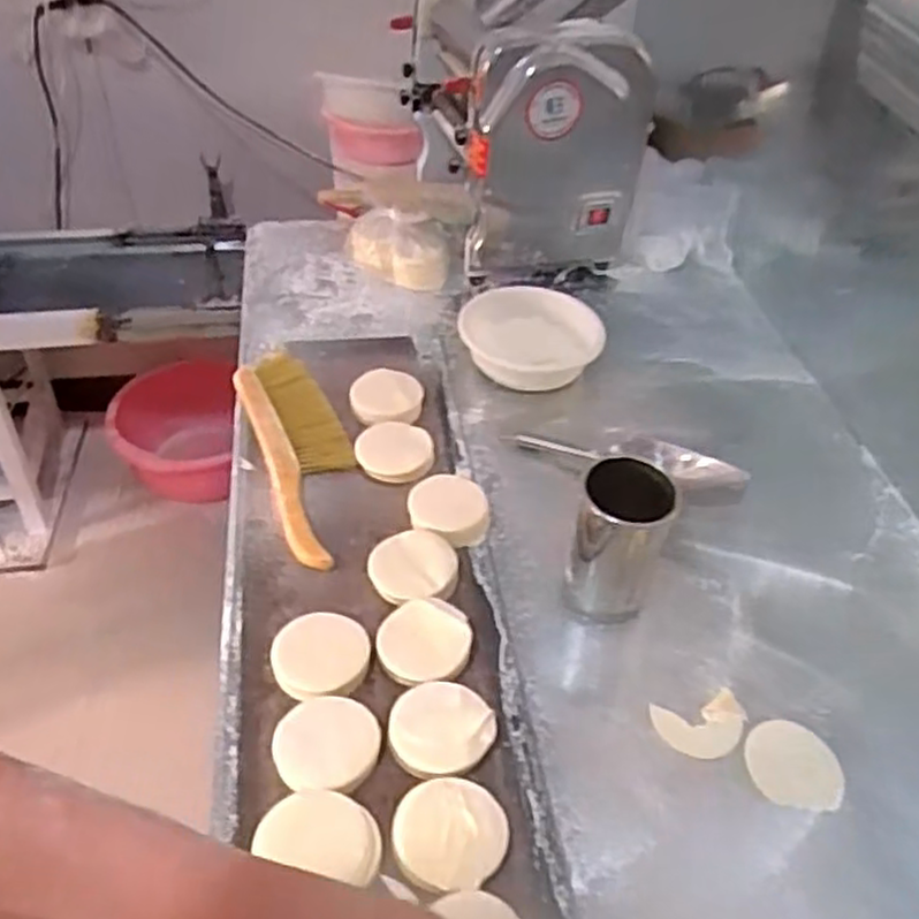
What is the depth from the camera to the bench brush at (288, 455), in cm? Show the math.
Opposite edges: (262, 358), (333, 565)
True span across the line of sight ≈ 26.0 cm
Apparent span = √((333 − 262)² + (565 − 358)²) = 219 px
Focal length ≈ 840 px
Depth = focal length × true span ÷ apparent span = 840 × 26.0 ÷ 219 = 99.7 cm
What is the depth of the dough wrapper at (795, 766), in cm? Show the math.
Opposite edges: (745, 766), (841, 766)
True span across the line of sight ≈ 8.6 cm
Apparent span = 841 − 745 = 96 px
Depth = focal length × true span ÷ apparent span = 840 × 8.6 ÷ 96 = 75.2 cm
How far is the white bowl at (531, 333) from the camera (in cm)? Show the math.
Opposite edges: (458, 335), (606, 335)
True span across the line of sight ≈ 20.7 cm
Apparent span = 606 − 458 = 148 px
Depth = focal length × true span ÷ apparent span = 840 × 20.7 ÷ 148 = 117.5 cm
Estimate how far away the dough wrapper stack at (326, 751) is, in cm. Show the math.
Opposite edges: (271, 744), (381, 744)
True span across the line of sight ≈ 9.4 cm
Apparent span = 381 − 271 = 110 px
Depth = focal length × true span ÷ apparent span = 840 × 9.4 ÷ 110 = 71.8 cm
